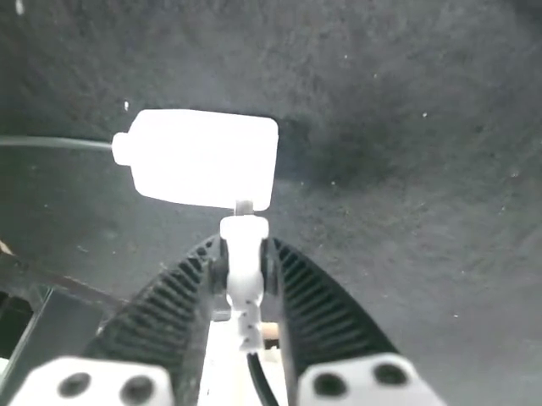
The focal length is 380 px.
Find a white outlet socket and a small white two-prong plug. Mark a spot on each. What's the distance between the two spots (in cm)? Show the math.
White outlet socket: at (204, 157), depth: about 12.9 cm
Small white two-prong plug: at (244, 258), depth: about 12.5 cm
Offset in the image plane: about 3.6 cm
Depth offset = 12.9 - 12.5 = 0.4 cm
Distance = sqrt(offset in the image plane^2 + depth offset^2) = sqrt(3.6^2 + 0.4^2) = 3.6 cm
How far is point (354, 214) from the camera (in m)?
0.164
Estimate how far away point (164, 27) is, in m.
0.113
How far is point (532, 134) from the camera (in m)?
0.129
